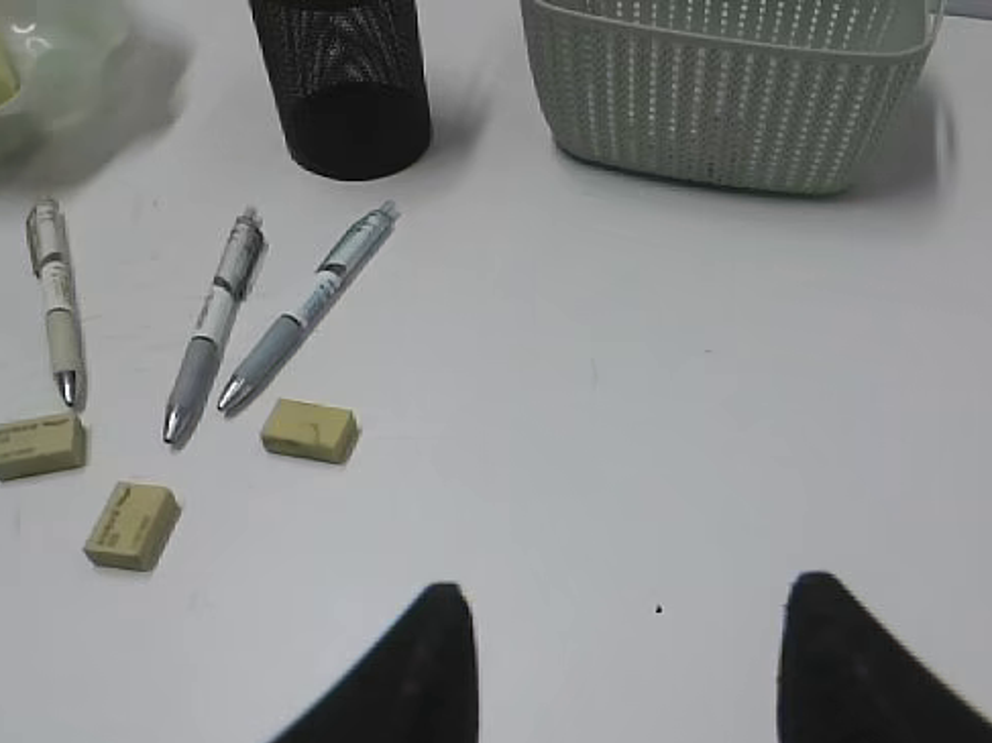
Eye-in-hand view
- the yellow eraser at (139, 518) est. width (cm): 2.4
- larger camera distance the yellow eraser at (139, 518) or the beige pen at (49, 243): beige pen
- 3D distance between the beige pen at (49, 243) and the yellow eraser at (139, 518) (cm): 17.8
